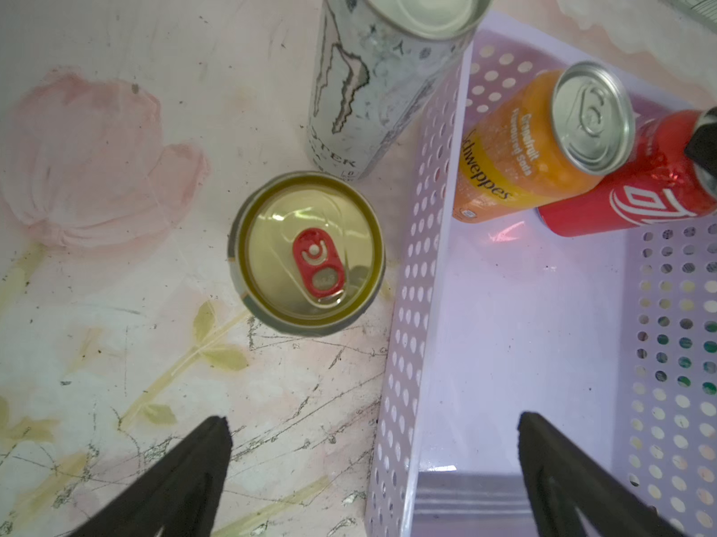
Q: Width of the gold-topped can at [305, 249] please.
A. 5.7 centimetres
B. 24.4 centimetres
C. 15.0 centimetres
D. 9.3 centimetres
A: A
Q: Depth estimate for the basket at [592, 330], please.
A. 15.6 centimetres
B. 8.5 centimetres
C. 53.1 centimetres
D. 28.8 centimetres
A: D
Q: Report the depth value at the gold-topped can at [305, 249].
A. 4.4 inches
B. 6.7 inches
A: A
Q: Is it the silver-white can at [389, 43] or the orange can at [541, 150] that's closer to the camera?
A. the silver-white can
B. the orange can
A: A
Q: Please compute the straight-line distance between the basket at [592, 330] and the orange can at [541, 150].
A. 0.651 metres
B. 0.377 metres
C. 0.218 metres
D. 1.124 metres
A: C
